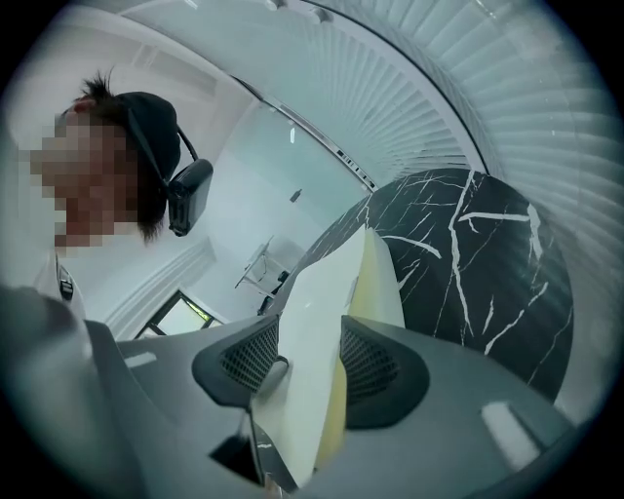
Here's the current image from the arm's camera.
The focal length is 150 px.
Identify whichever of the surface at column 278, row 191 and the folder @ column 375, row 284 lies farther from the camera. Answer: The more distant is the surface at column 278, row 191.
Taking depth into account, what's the distance between the surface at column 278, row 191 and the surface at column 247, row 287? Give it in metres. Answer: Around 2.43 meters, point to point.
Judging from the image, how far is the folder @ column 375, row 284 from the surface at column 305, row 180? Give it in metres. Answer: Looks like 2.08 meters.
Who is nearer to the camera, the surface at column 256, row 308 or the surface at column 214, row 212? Answer: The nearer one is the surface at column 214, row 212.
what depth is the surface at column 305, row 180 at
Give it in metres. Answer: The camera is 2.00 meters from the surface at column 305, row 180.
Range to the surface at column 240, row 295? Give it in metres. Answer: The surface at column 240, row 295 sits about 3.11 meters away.
